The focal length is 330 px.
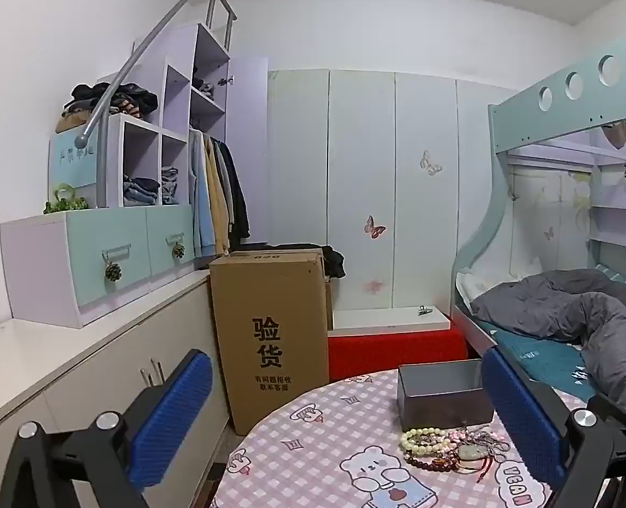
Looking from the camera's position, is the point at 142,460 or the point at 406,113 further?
the point at 406,113

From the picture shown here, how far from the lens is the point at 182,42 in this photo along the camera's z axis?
1.255 m

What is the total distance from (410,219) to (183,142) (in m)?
1.301

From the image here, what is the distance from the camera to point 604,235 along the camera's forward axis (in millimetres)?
1612

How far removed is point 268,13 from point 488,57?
1494 mm

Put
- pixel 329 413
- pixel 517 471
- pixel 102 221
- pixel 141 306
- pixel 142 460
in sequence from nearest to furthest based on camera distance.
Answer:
pixel 142 460
pixel 517 471
pixel 329 413
pixel 102 221
pixel 141 306

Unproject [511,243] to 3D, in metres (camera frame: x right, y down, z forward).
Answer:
(1.252, -0.068, 1.839)

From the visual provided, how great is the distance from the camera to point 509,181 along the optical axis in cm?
178.4

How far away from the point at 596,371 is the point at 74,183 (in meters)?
1.808

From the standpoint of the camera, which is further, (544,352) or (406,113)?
(406,113)

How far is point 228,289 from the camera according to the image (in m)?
1.259

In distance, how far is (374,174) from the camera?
1.854 meters

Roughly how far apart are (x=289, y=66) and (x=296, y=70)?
6.4 centimetres

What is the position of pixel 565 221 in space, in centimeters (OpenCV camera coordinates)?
(171.7, -23.2, 177.9)

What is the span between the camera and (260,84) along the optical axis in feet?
5.698

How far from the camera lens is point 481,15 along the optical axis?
1650 mm

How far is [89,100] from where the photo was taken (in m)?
0.796

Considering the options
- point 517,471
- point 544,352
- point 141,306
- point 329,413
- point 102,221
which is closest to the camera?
point 517,471

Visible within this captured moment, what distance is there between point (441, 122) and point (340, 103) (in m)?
0.620

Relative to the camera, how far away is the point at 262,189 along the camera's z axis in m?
1.819

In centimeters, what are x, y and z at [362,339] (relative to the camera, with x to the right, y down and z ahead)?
(24.3, 43.1, 162.5)

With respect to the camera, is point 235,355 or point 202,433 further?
point 235,355
